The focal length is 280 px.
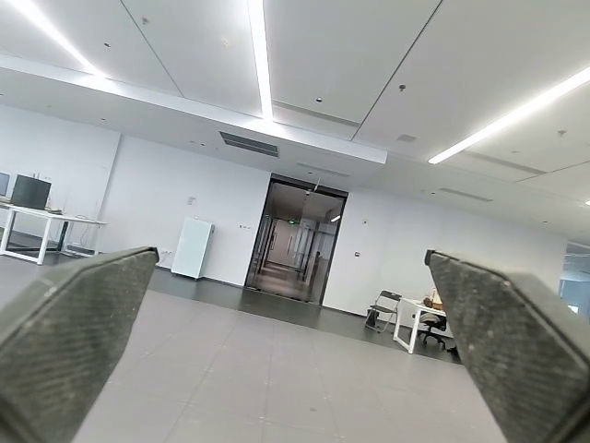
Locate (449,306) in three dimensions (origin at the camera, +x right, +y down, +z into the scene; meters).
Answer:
(0.045, 0.020, 0.080)

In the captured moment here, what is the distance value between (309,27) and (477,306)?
232.1 cm

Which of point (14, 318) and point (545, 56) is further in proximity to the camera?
point (545, 56)

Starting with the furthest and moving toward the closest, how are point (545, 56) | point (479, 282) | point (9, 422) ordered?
1. point (545, 56)
2. point (479, 282)
3. point (9, 422)

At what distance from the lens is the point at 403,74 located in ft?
6.950

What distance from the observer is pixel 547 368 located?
51 millimetres

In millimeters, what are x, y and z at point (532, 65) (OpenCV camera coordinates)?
(1543, -1112, 1783)

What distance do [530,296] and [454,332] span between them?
0.027 meters

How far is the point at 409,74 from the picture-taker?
2104mm

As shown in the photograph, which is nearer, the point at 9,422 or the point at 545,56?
the point at 9,422

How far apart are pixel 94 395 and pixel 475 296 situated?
93 mm

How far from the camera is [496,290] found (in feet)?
0.204

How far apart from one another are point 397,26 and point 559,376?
2.238m

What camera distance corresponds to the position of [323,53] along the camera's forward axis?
2.094 meters

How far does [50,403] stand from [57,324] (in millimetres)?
15

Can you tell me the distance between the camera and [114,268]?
72mm

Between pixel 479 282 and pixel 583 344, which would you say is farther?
pixel 479 282

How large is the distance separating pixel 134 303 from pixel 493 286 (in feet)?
0.309

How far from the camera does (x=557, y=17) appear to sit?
144.1cm

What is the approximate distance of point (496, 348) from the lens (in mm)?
62

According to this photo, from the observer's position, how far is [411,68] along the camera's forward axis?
2053 millimetres

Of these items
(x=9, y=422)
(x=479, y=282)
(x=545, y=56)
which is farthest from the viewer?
(x=545, y=56)

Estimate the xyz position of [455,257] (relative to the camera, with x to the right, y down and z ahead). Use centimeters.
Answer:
(4.5, 0.6, 7.7)
